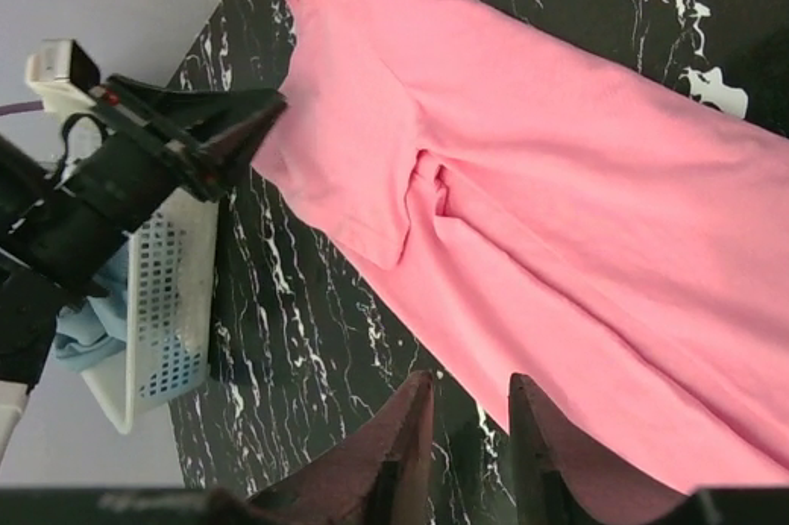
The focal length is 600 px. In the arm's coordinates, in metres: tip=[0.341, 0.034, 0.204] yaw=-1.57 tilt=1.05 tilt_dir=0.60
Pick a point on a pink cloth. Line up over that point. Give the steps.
Pink cloth: pixel (732, 307)
Going straight down, the gripper lands at: (744, 326)
Gap right in the picture ≈ -0.006 m
Gap up in the picture ≈ 0.010 m
Picture right, in the arm's axes = (cos(yaw), sin(yaw)) = (cos(-1.57), sin(-1.57)) = (0.001, -1.000)
Picture up, in the arm's axes = (-sin(yaw), cos(yaw)) = (1.000, 0.001)
Move = gap right × picture right + gap up × picture up = -0.006 × (0.001, -1.000) + 0.010 × (1.000, 0.001) = (0.010, 0.006) m
New position = tip + move = (0.341, 0.034) + (0.010, 0.006) = (0.351, 0.040) m
Distance to move = √(0.010² + 0.006²) = 0.012 m
Lined up before moving (within 0.02 m)? 0.012 < 0.02, so yes
